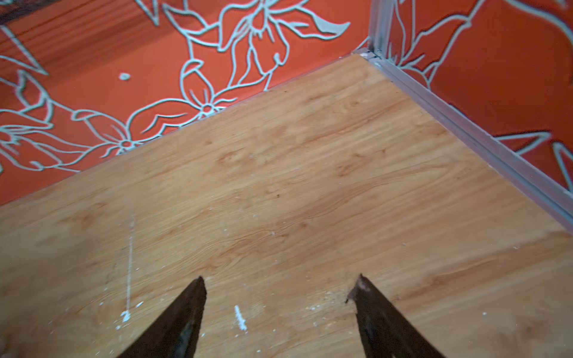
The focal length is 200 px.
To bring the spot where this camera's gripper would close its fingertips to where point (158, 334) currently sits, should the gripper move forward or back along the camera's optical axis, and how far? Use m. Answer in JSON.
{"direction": "back", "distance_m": 0.032}

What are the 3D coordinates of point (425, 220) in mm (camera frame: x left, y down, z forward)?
(-184, 56, 252)

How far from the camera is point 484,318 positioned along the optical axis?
0.194 metres

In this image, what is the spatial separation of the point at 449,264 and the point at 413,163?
13.3cm

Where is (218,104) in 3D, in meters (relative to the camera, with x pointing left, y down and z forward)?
(0.161, -0.167, 0.521)

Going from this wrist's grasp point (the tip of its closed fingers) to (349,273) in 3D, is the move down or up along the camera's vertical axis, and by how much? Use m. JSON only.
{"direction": "down", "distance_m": 0.063}

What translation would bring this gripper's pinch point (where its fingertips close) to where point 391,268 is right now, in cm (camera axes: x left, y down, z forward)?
(-13.2, 5.4, 14.0)

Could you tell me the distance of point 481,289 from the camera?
0.205 meters

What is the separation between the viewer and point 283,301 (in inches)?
9.61

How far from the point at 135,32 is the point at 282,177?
382 mm

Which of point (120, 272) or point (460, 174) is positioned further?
point (120, 272)

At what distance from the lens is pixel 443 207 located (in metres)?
0.255

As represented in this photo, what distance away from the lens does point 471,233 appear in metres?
0.233

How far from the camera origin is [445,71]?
14.78 inches

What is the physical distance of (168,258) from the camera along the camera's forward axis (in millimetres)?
316

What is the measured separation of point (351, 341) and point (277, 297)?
0.089 metres

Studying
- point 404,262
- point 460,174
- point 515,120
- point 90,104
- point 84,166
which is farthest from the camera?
point 84,166

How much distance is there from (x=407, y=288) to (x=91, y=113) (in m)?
0.666

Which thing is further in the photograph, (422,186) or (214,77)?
(214,77)

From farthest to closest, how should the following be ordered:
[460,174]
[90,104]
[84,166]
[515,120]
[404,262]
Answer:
[84,166]
[90,104]
[515,120]
[460,174]
[404,262]

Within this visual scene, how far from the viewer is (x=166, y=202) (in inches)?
15.02

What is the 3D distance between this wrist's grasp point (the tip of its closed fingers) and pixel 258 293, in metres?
0.189

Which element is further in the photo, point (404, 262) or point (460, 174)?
point (460, 174)

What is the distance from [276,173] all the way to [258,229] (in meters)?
0.097

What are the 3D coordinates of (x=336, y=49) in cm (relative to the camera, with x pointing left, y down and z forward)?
(-14.3, -29.1, 50.4)

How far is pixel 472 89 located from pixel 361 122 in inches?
7.38

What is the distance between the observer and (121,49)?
39.4 cm
